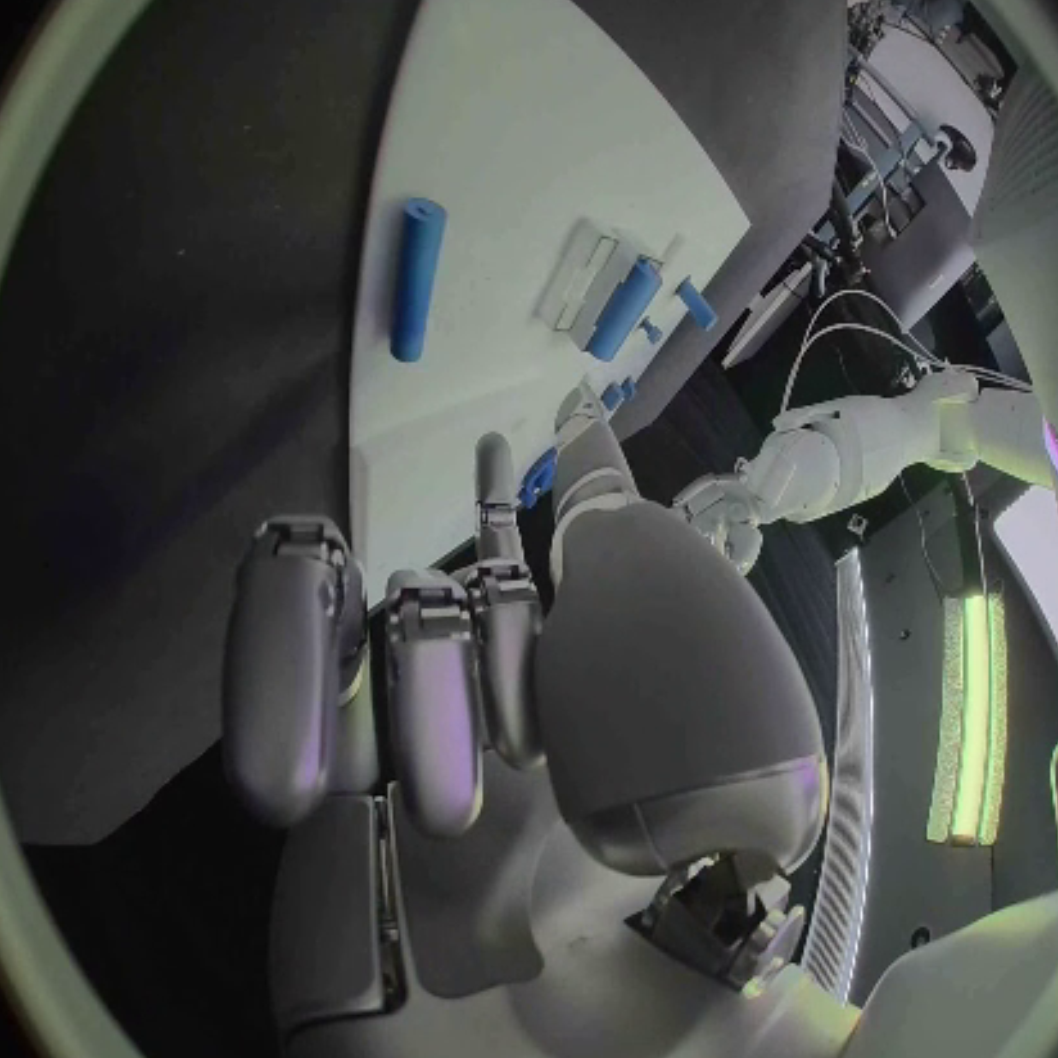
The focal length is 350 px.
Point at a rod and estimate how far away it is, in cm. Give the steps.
Pixel: (414, 276)
Endpoints: (408, 361), (425, 198)
Apparent size = √((425 - 408)² + (361 - 198)²) = 164 px
True size ≈ 4.9 cm
Depth = focal length × true size / apparent size = 350 × 4.9 / 164 = 10.5 cm
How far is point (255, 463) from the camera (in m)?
0.11
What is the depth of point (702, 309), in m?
0.27
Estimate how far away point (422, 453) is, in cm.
20.9
